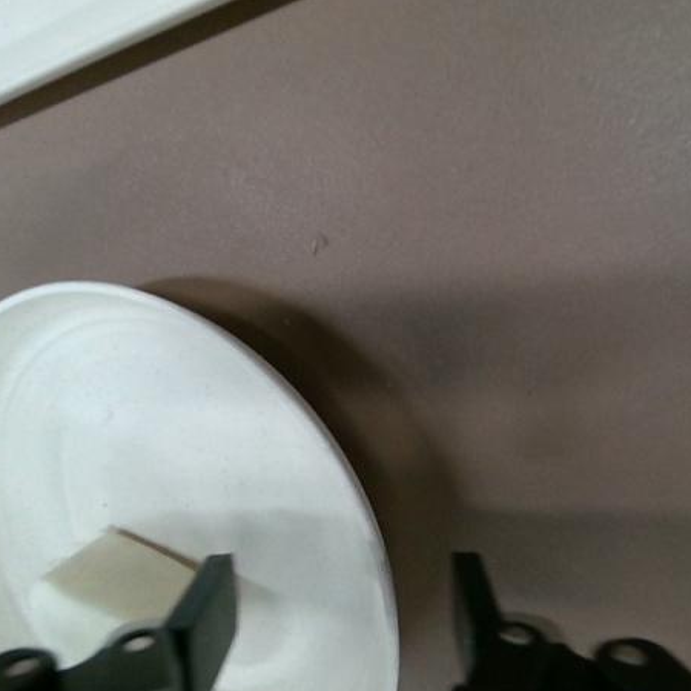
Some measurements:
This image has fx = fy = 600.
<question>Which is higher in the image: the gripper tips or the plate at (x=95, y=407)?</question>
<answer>The plate at (x=95, y=407).</answer>
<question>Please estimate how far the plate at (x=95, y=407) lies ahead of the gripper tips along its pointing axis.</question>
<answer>Approximately 61 mm.</answer>
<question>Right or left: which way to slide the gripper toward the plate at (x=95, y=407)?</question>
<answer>Left.</answer>
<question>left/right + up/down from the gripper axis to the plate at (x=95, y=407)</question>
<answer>Left: 94 mm; up: 37 mm.</answer>
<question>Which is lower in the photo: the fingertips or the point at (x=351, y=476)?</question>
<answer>The fingertips.</answer>
